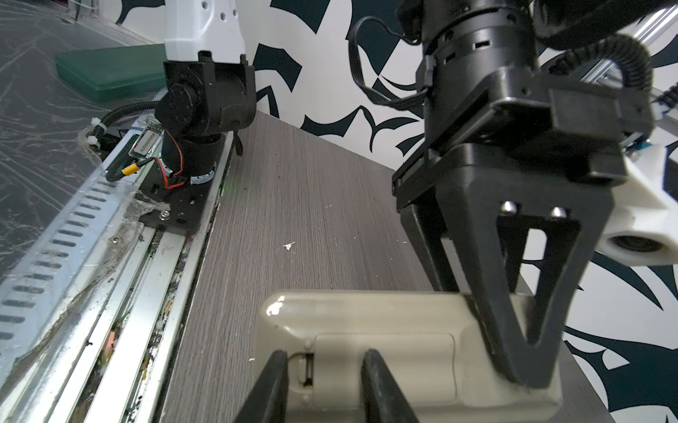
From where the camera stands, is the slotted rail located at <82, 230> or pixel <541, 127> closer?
pixel <541, 127>
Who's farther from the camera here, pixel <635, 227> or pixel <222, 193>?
pixel <222, 193>
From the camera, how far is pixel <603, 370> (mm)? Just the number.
555
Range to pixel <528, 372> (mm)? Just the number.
106
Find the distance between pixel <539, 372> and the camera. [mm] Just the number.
107
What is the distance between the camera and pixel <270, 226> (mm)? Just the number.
379
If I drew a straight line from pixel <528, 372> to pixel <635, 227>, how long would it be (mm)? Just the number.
100
